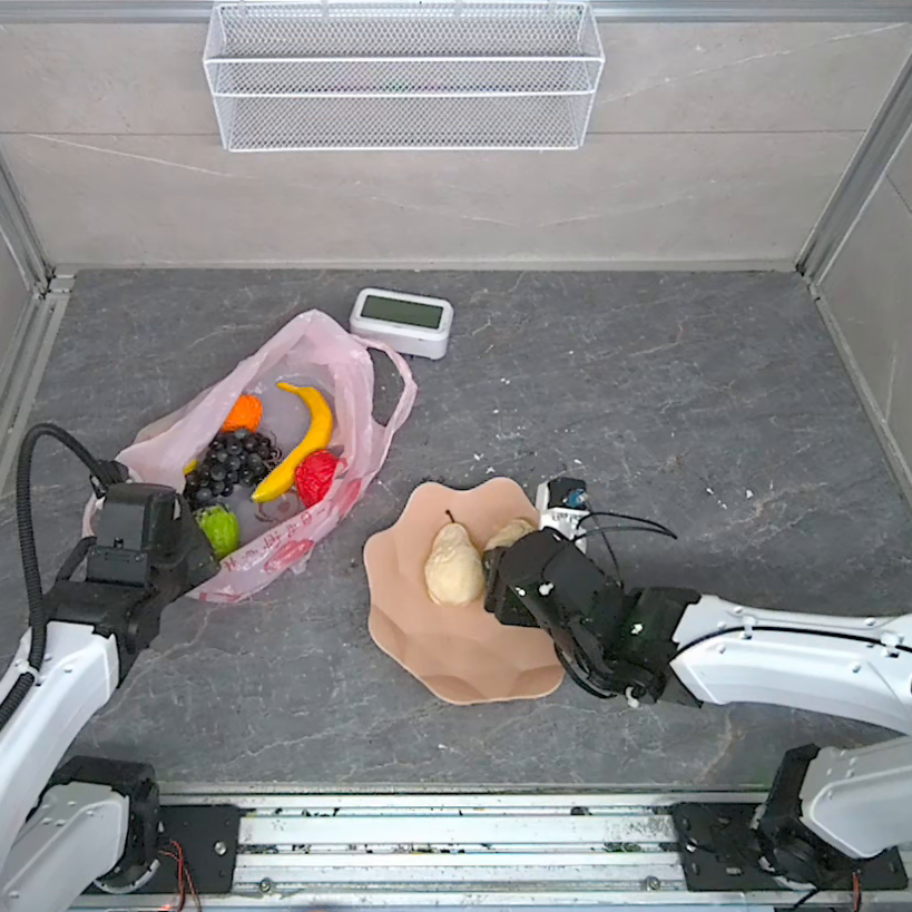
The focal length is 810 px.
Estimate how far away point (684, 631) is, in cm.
60.4
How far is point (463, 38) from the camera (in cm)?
94.7
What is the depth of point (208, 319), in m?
1.179
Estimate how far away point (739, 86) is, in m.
1.037
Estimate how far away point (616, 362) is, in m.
1.123
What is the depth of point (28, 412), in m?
1.078
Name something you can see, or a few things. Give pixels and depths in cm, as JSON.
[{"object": "orange fake orange", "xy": [246, 414], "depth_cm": 100.6}, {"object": "pink plastic shopping bag", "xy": [364, 392], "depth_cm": 94.8}, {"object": "green fake apple", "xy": [222, 527], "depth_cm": 89.4}, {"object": "red fake fruit", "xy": [312, 472], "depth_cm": 93.3}, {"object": "white digital clock", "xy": [417, 325], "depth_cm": 110.6}, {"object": "black fake grapes", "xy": [232, 461], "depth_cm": 96.0}]
